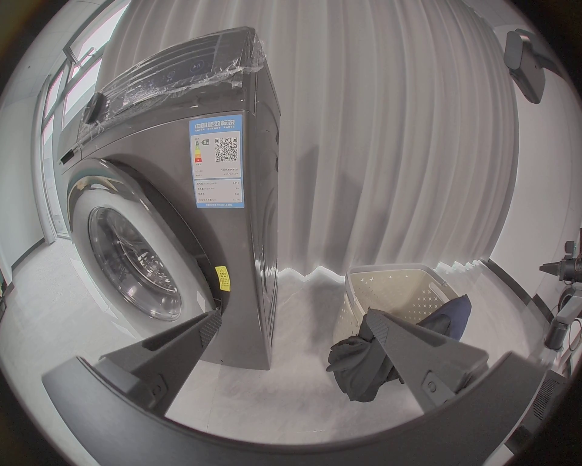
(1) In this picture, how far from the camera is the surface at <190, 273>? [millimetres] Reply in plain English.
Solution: 182 mm from the camera.
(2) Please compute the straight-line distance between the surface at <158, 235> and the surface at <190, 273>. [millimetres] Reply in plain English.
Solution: roughly 65 mm
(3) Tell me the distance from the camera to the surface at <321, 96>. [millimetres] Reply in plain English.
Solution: I'd say 513 mm.
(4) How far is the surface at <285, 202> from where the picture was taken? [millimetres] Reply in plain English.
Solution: Roughly 771 mm from the viewpoint.
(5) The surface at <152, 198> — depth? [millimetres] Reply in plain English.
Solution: I'd estimate 156 mm.
